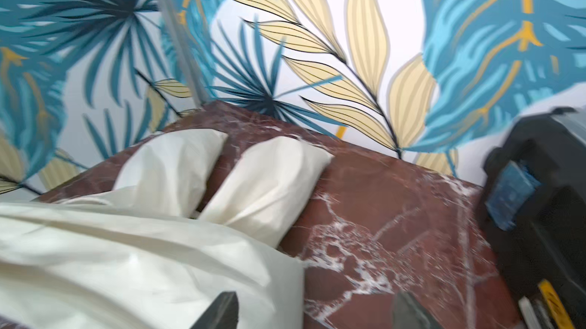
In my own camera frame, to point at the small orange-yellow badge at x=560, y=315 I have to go down.
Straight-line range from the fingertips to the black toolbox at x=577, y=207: two hundred seventy-three millimetres.
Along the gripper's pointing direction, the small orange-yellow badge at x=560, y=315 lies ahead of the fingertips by ninety-five millimetres.
